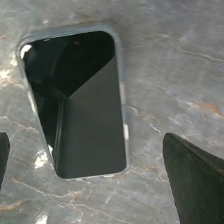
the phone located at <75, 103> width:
0.075 m
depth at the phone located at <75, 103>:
0.222 m
